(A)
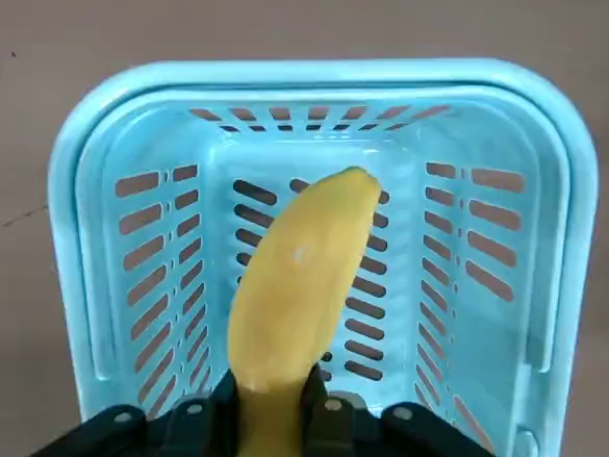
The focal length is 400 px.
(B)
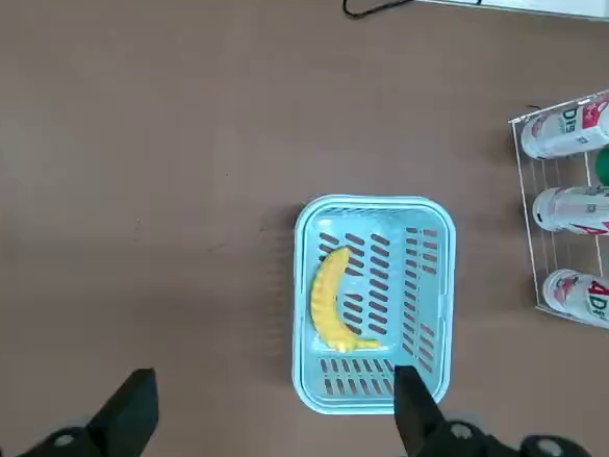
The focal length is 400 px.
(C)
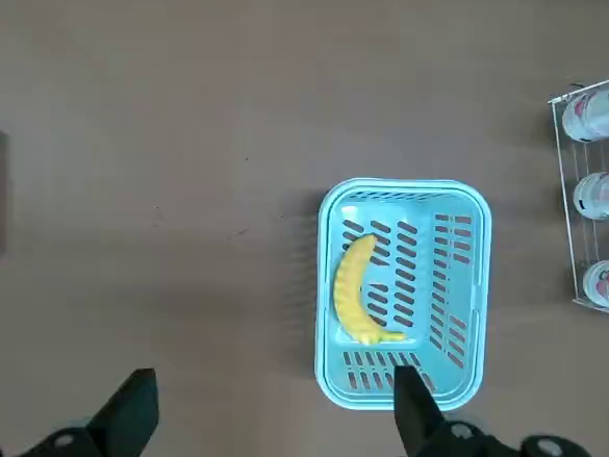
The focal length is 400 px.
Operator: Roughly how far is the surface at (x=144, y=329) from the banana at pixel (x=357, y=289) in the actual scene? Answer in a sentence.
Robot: The segment joining the surface at (x=144, y=329) and the banana at pixel (x=357, y=289) has a length of 0.336 meters.
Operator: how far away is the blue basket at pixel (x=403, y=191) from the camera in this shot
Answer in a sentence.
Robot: The blue basket at pixel (x=403, y=191) is at a depth of 0.468 meters.
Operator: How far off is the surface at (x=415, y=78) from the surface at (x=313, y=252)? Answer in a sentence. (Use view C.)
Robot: The direct distance between the surface at (x=313, y=252) and the surface at (x=415, y=78) works out to 0.304 meters.
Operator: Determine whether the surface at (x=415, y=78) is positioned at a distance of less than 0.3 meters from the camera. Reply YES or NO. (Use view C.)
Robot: NO.
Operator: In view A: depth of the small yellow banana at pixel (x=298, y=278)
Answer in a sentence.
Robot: In camera coordinates, the small yellow banana at pixel (x=298, y=278) has a depth of 0.131 meters.
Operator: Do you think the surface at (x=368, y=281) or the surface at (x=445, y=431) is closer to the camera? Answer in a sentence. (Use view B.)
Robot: Checking the surface at (x=368, y=281) against the surface at (x=445, y=431), the one with less depth is the surface at (x=445, y=431).
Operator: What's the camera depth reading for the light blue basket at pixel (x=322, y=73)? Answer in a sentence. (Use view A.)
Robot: The camera is separated from the light blue basket at pixel (x=322, y=73) by 0.134 meters.
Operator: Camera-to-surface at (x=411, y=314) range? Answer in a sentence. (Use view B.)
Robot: The range from the camera to the surface at (x=411, y=314) is 0.605 meters.
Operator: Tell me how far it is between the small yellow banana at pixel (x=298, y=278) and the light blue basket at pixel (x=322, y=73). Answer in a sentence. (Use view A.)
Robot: The direct distance between the small yellow banana at pixel (x=298, y=278) and the light blue basket at pixel (x=322, y=73) works out to 0.068 meters.
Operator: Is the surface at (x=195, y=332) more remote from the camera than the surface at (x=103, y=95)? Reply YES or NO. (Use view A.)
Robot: YES.
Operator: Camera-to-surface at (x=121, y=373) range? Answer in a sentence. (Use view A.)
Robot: The z-distance from the camera to the surface at (x=121, y=373) is 0.175 meters.
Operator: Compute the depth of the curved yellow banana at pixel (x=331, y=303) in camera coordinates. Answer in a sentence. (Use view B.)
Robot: From the lens, the curved yellow banana at pixel (x=331, y=303) is about 0.635 meters away.
